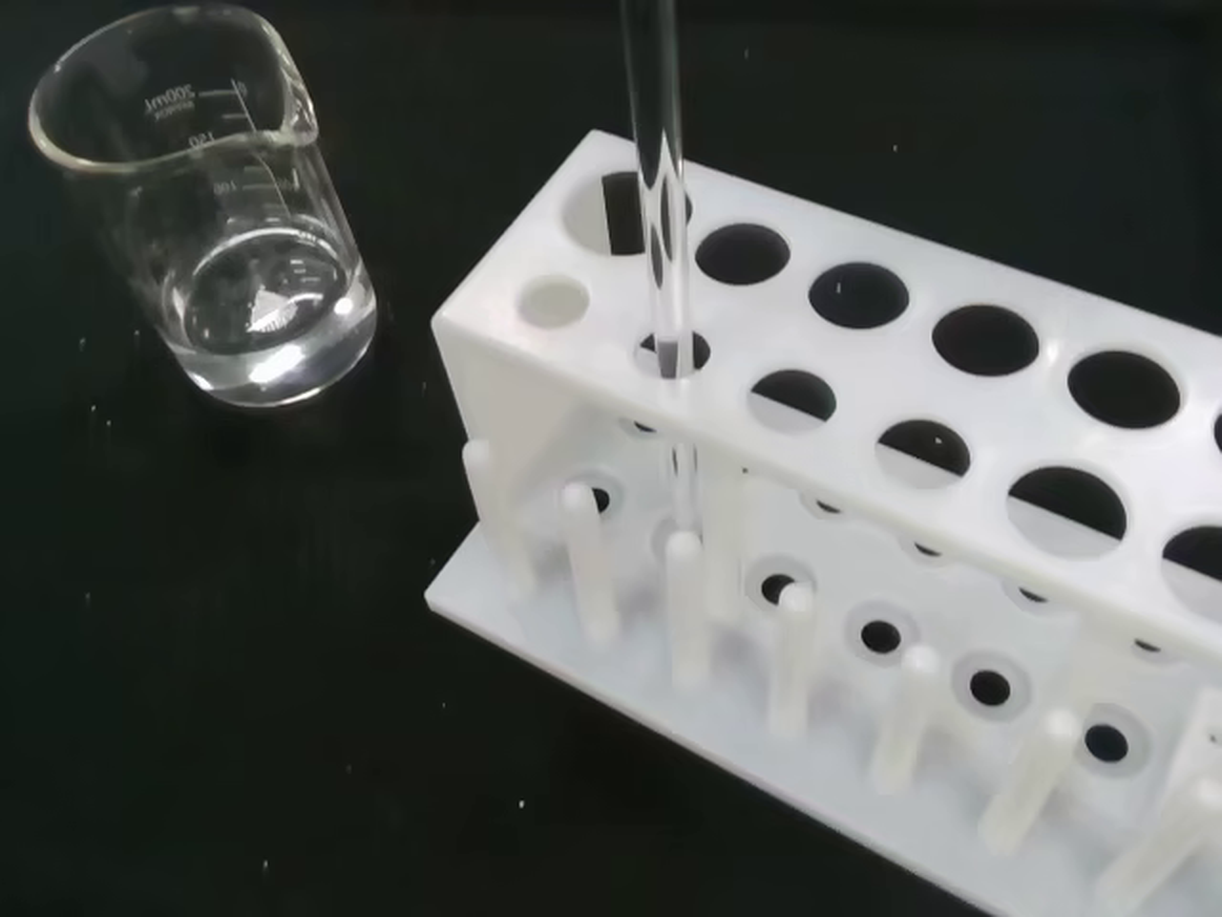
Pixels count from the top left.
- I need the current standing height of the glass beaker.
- I'd say 3.9 inches.
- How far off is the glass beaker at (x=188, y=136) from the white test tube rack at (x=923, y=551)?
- It comes to 9.6 inches.
